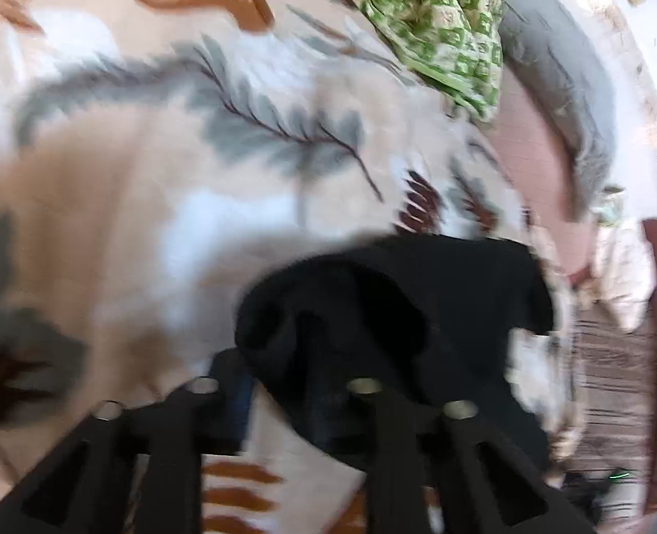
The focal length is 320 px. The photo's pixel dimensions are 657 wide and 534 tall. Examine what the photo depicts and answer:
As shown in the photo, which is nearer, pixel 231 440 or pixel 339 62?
pixel 231 440

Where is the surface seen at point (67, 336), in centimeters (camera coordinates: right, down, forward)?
(-8.7, 2.6, 7.9)

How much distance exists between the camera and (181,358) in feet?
0.34

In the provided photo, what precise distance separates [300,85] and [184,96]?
0.09 m

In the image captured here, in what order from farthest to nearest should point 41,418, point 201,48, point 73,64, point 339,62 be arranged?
point 339,62 → point 201,48 → point 73,64 → point 41,418

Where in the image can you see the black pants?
[402, 317]

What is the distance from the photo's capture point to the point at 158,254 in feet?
0.35

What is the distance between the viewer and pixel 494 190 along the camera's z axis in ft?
1.42

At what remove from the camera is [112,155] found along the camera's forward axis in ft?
0.33

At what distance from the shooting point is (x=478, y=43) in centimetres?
37.0

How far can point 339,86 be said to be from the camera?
0.588 ft

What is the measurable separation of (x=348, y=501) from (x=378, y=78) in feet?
0.87

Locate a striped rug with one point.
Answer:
(618,369)

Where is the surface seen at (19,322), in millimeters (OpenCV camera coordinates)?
(-102, 22, 67)

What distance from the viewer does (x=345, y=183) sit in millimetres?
176

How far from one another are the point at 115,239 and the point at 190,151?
0.05 m

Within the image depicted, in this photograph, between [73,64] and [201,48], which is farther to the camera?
[201,48]

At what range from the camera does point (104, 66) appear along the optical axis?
0.336 ft

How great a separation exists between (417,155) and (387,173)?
3.52 inches
